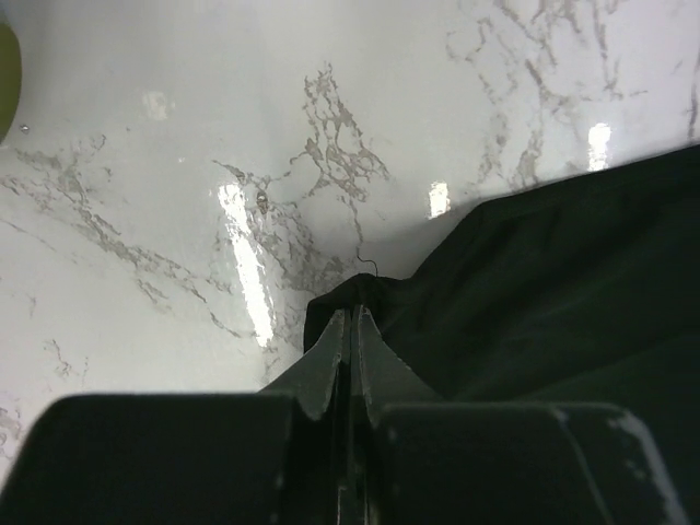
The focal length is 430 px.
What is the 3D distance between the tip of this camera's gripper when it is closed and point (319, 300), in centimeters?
4.3

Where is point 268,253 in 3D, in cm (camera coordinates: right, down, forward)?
(-3.7, -0.5, 18.1)

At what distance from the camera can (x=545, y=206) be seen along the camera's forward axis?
18.4cm

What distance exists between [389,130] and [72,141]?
12.0 centimetres

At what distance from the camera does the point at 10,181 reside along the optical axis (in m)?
0.162

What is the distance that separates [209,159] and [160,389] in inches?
4.30

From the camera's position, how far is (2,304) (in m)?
0.177

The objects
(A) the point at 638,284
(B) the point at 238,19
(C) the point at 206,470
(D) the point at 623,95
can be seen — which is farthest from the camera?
(A) the point at 638,284

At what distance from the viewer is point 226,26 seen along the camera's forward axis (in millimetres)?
152

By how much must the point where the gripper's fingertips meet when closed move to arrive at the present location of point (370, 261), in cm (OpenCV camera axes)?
(0.8, -2.0, 3.7)

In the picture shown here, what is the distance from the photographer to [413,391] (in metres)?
0.081

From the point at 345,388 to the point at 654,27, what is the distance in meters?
0.184

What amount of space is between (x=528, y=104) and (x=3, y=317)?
0.235m

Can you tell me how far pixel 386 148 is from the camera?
6.72 inches

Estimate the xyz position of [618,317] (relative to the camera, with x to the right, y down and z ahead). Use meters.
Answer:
(0.124, 0.025, 0.201)

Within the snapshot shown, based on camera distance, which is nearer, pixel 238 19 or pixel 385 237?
pixel 238 19

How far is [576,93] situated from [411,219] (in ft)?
0.271

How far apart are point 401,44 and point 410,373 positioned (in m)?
0.126

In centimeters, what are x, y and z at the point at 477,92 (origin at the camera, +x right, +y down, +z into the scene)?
(4.7, -6.7, 16.7)

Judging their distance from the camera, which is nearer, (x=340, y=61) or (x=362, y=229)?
(x=340, y=61)

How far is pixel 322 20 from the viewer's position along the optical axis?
0.504ft

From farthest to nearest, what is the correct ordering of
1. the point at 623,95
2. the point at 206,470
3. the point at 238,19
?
the point at 623,95, the point at 238,19, the point at 206,470

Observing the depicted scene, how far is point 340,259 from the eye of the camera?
0.605ft

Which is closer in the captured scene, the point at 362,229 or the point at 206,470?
the point at 206,470

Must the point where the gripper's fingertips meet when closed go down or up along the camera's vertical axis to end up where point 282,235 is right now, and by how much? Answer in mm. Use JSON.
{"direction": "up", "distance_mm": 30}

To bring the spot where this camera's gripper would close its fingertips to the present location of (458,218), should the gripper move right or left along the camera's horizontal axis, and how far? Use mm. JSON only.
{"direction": "right", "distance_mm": 46}

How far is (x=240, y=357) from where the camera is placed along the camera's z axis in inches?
7.69
